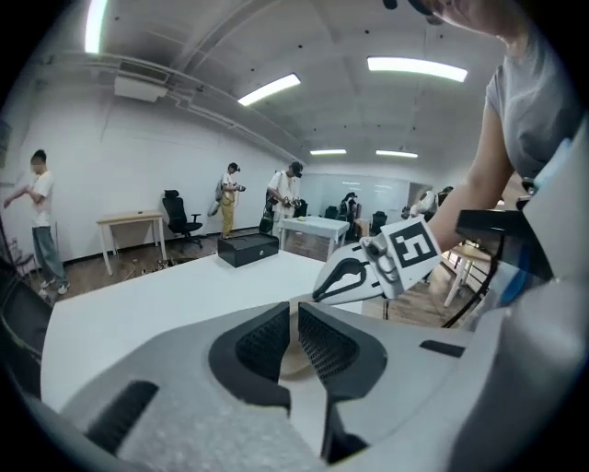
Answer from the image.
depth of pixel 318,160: 5.13 meters
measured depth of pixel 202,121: 2.31 meters
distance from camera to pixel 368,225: 3.98 meters
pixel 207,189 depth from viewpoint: 2.91 meters
